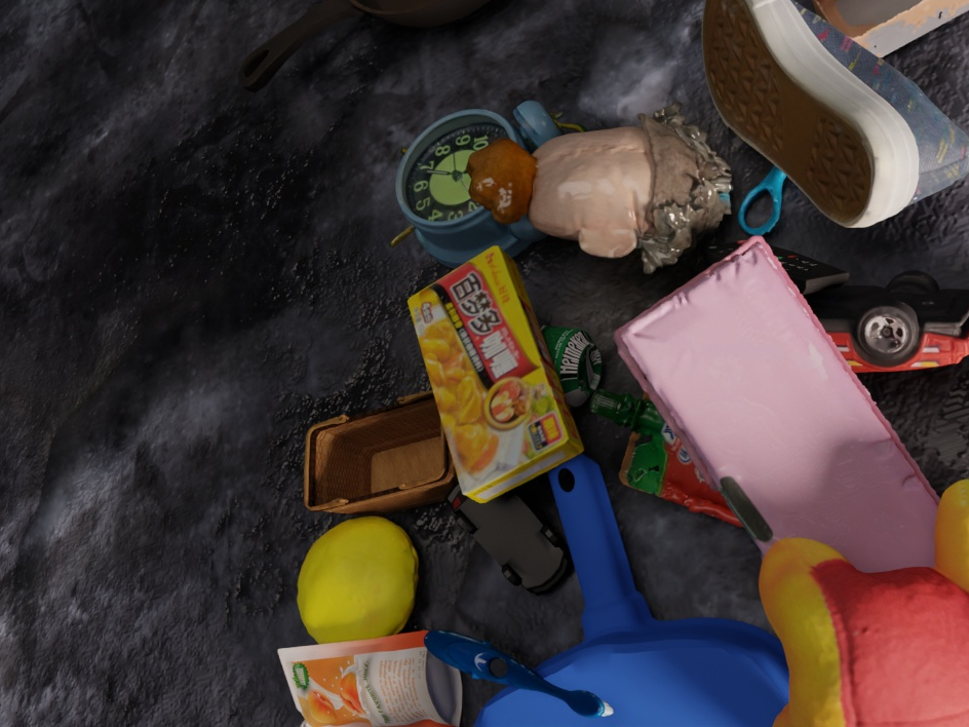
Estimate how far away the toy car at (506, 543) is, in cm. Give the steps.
Edge pixels: (458, 487), (548, 592)
Actual size ≈ 8.8 cm
Apparent size = sqrt((548 - 458)^2 + (592 - 487)^2) = 138 px
Focal length ≈ 940 px
Depth = focal length * actual size / apparent size = 940 * 8.8 / 138 = 59.9 cm
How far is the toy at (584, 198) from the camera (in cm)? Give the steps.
Edge pixels: (496, 220), (730, 173)
Actual size ≈ 15.5 cm
Apparent size = sqrt((730 - 496)^2 + (220 - 173)^2) = 239 px
Depth = focal length * actual size / apparent size = 940 * 15.5 / 239 = 61.0 cm
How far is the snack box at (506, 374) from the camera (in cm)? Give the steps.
Edge pixels: (450, 272), (528, 481)
Actual size ≈ 14.0 cm
Apparent size = sqrt((528 - 450)^2 + (481 - 272)^2) = 223 px
Depth = focal length * actual size / apparent size = 940 * 14.0 / 223 = 59.0 cm
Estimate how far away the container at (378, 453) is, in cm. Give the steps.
Edge pixels: (303, 460), (451, 461)
Actual size ≈ 10.2 cm
Apparent size = sqrt((451 - 303)^2 + (461 - 460)^2) = 148 px
Depth = focal length * actual size / apparent size = 940 * 10.2 / 148 = 64.8 cm
